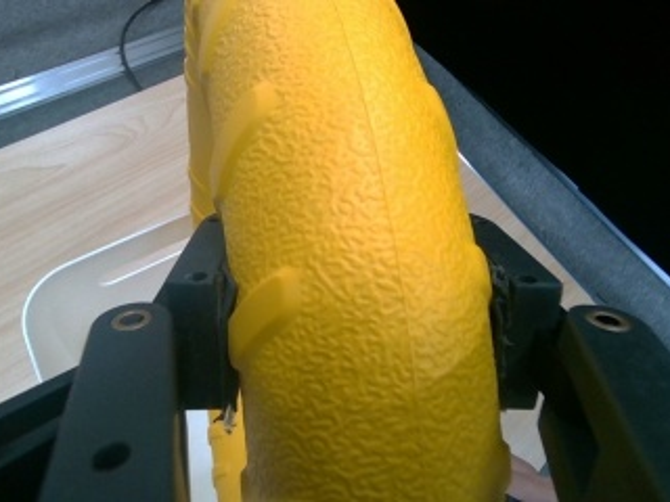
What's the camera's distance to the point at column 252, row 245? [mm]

The camera is 78 millimeters from the point at column 252, row 245.

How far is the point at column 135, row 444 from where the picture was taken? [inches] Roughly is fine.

The depth is 2 inches.

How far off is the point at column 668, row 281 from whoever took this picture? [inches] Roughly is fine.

57 inches or so.

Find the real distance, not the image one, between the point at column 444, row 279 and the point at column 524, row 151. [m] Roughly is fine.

About 1.63 meters apart.

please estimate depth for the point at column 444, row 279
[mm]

I'd estimate 72 millimeters.

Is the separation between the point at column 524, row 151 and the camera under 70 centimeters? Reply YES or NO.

NO.

